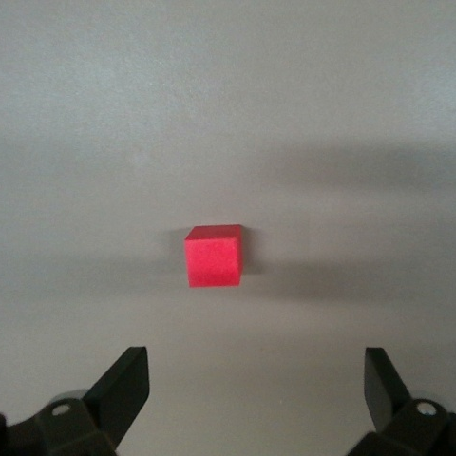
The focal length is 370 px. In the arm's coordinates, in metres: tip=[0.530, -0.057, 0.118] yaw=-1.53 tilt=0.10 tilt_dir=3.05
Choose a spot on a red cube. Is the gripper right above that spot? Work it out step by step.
Red cube: pixel (213, 247)
Where the gripper would land: (268, 289)
Error right in the picture ≈ -0.030 m
Error up in the picture ≈ 0.042 m
Picture right, in the arm's axes = (cos(yaw), sin(yaw)) = (cos(-1.53), sin(-1.53)) = (0.041, -0.999)
Picture up, in the arm's axes = (-sin(yaw), cos(yaw)) = (0.999, 0.041)
Move = error right × picture right + error up × picture up = -0.030 × (0.041, -0.999) + 0.042 × (0.999, 0.041) = (0.041, 0.032) m
Goal = tip + move = (0.530, -0.057) + (0.041, 0.032) = (0.571, -0.025) m
Length of the move = √(0.041² + 0.032²) = 0.052 m
Lined up (within 0.02 m)? 0.052 ≥ 0.02, so no
